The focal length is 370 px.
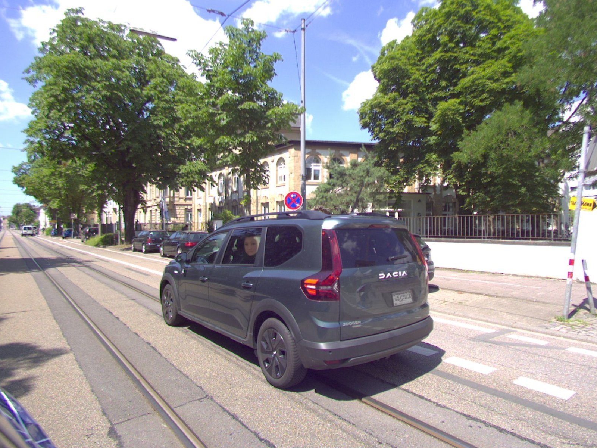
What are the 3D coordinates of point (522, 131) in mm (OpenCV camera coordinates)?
(9835, -3956, 16094)

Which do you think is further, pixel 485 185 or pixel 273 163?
pixel 273 163

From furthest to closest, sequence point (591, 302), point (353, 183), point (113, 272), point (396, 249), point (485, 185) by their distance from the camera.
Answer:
point (353, 183)
point (485, 185)
point (113, 272)
point (591, 302)
point (396, 249)

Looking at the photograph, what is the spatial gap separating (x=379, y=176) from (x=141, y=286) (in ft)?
51.2

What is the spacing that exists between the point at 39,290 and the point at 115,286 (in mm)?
1657

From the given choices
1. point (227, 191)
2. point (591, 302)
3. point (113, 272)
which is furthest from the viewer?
point (227, 191)

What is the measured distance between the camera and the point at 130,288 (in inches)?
371

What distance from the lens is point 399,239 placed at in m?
2.74

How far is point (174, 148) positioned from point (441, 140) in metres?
19.5

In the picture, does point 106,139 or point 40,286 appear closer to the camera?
point 40,286

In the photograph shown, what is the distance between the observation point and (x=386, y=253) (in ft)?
8.70

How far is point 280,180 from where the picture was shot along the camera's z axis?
31295mm

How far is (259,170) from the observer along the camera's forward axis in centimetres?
1435

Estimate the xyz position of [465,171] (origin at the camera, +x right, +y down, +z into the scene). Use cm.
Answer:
(901, -271, 1977)

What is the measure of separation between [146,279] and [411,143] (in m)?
20.3

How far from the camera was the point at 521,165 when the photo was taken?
17298mm

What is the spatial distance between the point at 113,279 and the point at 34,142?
2586 cm

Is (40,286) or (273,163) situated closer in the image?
(40,286)

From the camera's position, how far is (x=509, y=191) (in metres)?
17.7

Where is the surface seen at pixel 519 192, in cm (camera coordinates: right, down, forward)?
(1093, -150, 1813)

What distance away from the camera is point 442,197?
31287 mm

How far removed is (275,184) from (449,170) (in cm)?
1377

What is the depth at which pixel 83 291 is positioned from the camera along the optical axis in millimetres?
8903
